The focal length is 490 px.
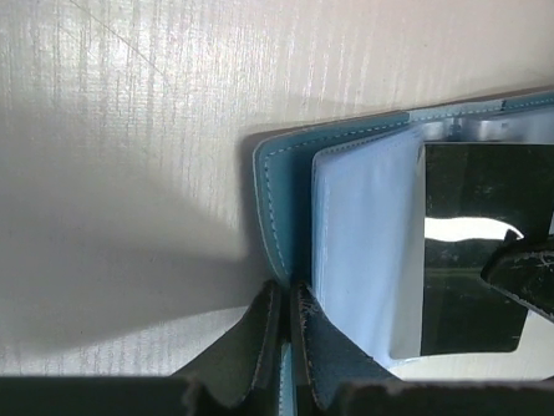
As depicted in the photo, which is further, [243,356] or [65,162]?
[65,162]

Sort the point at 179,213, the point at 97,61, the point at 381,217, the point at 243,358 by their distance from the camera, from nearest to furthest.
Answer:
the point at 243,358 → the point at 97,61 → the point at 179,213 → the point at 381,217

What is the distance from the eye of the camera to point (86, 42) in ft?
0.338

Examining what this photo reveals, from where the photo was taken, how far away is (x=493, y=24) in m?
0.162

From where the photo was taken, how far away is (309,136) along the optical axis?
13.5 centimetres

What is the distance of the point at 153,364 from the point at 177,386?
116 millimetres

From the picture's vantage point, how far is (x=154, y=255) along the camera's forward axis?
127mm

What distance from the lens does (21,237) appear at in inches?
4.27

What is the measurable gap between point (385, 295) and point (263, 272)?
1.89 inches

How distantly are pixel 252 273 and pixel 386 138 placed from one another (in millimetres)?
57

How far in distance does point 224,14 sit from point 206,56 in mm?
11

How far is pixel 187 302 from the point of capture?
0.448 feet

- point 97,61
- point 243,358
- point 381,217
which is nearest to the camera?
point 243,358

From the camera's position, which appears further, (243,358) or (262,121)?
(262,121)

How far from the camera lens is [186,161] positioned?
0.123 m

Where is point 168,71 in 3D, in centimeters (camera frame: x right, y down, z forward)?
(-2.5, -3.2, 11.4)

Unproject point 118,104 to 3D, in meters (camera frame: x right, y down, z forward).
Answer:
(-0.036, -0.023, 0.110)

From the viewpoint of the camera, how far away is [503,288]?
0.173 m

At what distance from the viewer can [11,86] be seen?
9.9cm

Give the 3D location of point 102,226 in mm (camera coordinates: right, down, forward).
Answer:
(-43, 4, 117)

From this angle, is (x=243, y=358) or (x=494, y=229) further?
(x=494, y=229)

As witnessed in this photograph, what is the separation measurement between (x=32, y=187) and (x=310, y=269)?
0.263ft
